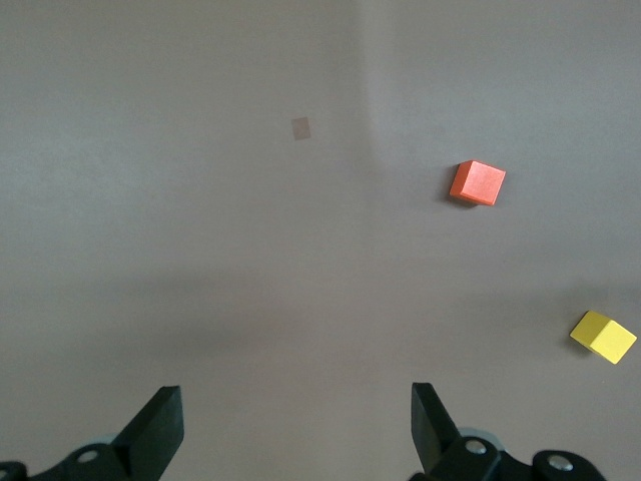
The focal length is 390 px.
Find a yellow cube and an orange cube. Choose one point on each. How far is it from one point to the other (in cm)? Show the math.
Yellow cube: pixel (603, 335), depth: about 55.0 cm
Orange cube: pixel (479, 182), depth: about 51.7 cm
Offset across the image: about 28.6 cm
Depth offset = 55.0 - 51.7 = 3.3 cm
Total distance = sqrt(offset across the image^2 + depth offset^2) = sqrt(28.6^2 + 3.3^2) = 28.8 cm
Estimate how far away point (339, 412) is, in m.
0.606
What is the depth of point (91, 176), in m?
0.556
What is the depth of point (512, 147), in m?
0.555
